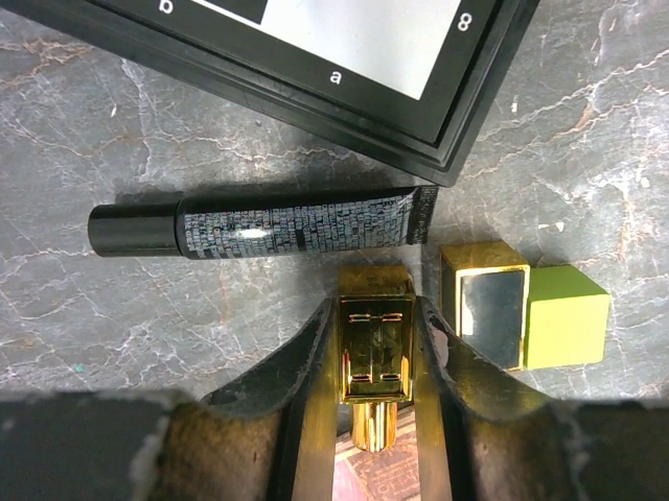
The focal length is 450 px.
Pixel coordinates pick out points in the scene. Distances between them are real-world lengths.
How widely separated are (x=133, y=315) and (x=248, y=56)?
101mm

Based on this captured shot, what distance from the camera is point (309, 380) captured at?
0.271 ft

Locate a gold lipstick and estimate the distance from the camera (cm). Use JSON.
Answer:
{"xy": [375, 354], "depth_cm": 13.7}

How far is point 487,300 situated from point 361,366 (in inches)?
1.71

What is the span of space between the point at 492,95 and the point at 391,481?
0.487 ft

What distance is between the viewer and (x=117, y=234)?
5.18 inches

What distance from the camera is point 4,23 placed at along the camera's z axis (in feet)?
0.424

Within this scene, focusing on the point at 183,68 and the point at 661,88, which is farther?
the point at 661,88

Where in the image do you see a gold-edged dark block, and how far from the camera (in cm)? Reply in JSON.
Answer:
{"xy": [486, 303], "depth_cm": 13.0}

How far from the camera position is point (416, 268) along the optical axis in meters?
0.152

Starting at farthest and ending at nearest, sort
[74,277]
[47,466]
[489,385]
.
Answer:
1. [74,277]
2. [489,385]
3. [47,466]

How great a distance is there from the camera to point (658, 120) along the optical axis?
13.3cm

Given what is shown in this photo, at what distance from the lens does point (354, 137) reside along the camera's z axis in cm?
10.0

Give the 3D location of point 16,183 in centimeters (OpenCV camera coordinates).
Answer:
(-9.4, -2.0, 14.4)

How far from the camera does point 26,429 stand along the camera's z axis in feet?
0.114

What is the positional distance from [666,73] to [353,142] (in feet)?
0.349

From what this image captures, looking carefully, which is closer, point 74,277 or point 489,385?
point 489,385

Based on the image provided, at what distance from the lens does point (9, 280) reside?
0.154 m

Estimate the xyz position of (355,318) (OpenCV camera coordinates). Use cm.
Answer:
(0.7, 2.1, 13.6)
